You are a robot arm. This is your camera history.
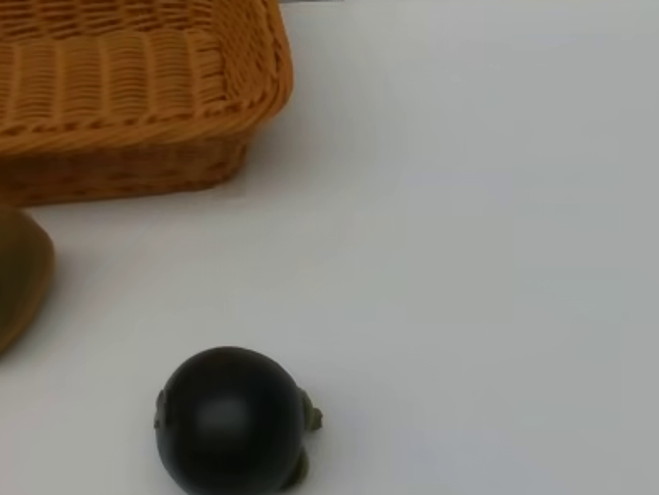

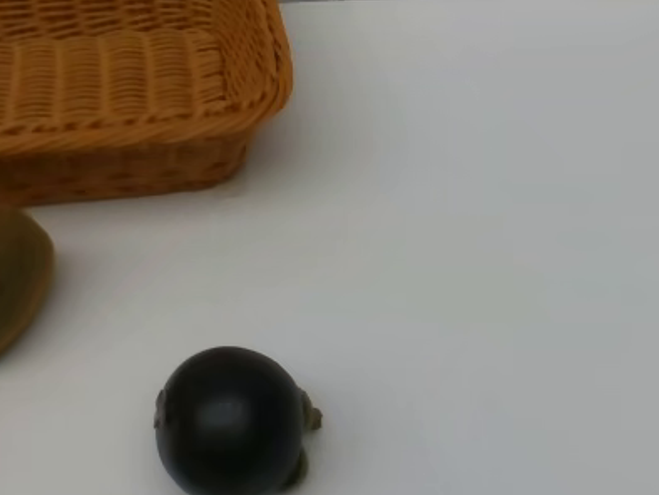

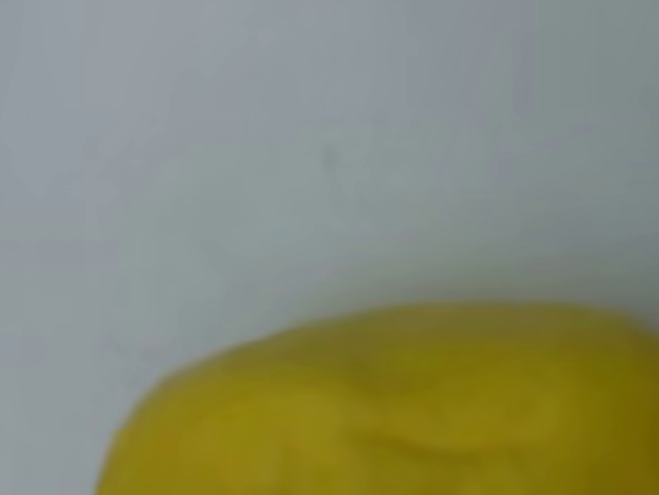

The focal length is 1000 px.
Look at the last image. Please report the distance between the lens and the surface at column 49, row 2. 15.0 cm
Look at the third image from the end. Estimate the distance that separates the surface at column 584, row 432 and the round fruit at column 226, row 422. 16.1 cm
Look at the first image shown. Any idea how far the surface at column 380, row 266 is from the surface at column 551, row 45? 22.3 cm
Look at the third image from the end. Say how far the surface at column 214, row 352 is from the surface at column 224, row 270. 10.1 cm
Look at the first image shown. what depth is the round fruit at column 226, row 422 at 38.7 cm
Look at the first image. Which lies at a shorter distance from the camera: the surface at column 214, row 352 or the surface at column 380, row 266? the surface at column 214, row 352
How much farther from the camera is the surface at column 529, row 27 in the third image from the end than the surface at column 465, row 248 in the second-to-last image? 13.8 cm
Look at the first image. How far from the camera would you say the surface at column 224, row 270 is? 51.5 cm
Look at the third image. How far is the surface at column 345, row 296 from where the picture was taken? 14.8 cm
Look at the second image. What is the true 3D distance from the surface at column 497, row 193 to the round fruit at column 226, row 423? 23.0 cm
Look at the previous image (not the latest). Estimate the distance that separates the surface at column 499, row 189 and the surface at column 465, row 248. 4.9 cm
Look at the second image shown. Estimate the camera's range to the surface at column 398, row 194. 55.0 cm
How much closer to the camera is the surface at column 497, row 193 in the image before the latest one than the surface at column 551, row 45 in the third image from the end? 9.5 cm
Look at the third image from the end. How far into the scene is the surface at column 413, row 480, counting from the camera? 42.4 cm
